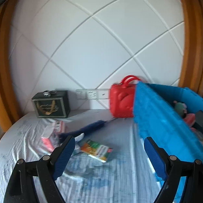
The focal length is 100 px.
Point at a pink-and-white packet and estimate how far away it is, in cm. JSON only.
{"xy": [52, 135], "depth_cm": 40.8}
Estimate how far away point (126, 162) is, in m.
0.412
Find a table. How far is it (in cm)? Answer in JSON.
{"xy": [109, 187], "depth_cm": 30.8}
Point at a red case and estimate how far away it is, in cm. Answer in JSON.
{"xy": [122, 102], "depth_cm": 62.2}
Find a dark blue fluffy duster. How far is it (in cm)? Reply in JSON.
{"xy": [84, 128], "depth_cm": 55.7}
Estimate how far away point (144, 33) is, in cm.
51.6
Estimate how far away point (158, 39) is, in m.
0.533
